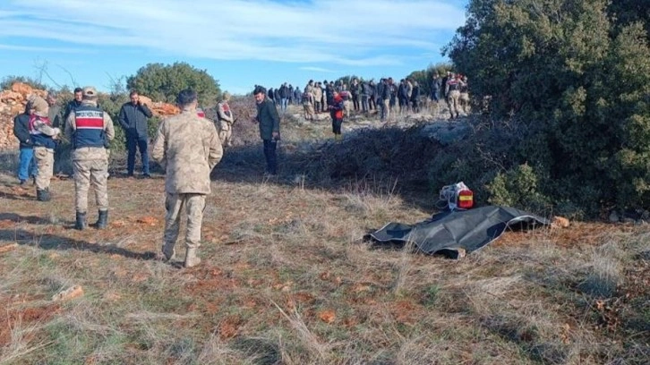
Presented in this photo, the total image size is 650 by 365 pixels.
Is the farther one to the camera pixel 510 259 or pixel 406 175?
pixel 406 175

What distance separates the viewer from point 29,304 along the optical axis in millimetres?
4957

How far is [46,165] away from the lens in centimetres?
997

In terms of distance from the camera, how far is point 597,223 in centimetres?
776

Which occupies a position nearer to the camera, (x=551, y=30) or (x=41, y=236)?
(x=41, y=236)

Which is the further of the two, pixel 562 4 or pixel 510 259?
pixel 562 4

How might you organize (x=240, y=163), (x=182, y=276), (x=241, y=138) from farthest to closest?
(x=241, y=138), (x=240, y=163), (x=182, y=276)

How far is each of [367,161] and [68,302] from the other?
292 inches

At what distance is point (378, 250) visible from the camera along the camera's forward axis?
655cm

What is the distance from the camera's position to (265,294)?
5168mm

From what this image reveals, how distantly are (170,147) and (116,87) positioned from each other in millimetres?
12169

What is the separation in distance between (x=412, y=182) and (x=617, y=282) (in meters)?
5.98

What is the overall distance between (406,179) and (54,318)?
7253 millimetres

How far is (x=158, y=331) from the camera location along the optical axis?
445 centimetres

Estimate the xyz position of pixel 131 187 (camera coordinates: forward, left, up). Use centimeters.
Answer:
(1151, 368, -9)

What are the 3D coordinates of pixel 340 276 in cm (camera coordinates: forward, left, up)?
(567, -15, -88)

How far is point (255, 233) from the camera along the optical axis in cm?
748

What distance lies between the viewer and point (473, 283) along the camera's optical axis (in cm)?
520

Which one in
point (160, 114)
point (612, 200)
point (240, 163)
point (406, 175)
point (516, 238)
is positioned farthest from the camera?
point (160, 114)

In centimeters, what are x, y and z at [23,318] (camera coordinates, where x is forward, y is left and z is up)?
(468, 232, -105)

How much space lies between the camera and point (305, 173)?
12062 millimetres

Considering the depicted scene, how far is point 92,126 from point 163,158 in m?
2.13

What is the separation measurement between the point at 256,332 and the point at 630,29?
6.96m
